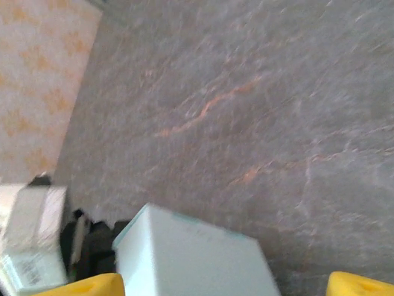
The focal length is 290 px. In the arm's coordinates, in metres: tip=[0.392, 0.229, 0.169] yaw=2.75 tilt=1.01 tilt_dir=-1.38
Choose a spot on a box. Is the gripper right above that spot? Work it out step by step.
Box: at (199, 291)
Spot straight below the gripper: (368, 279)
Error right in the image ≈ -0.049 m
Error up in the image ≈ -0.004 m
Image right, in the arm's axes = (cos(yaw), sin(yaw)) = (cos(2.75), sin(2.75)) = (-0.924, 0.382)
Image up, in the arm's axes = (-sin(yaw), cos(yaw)) = (-0.382, -0.924)
Move = error right × image right + error up × image up = -0.049 × (-0.924, 0.382) + (-0.004) × (-0.382, -0.924) = (0.047, -0.015) m
New position = tip + move = (0.392, 0.229) + (0.047, -0.015) = (0.439, 0.214) m
Length of the move = √(0.047² + (-0.015)²) = 0.049 m
Lined up (within 0.02 m)? 0.049 ≥ 0.02, so no
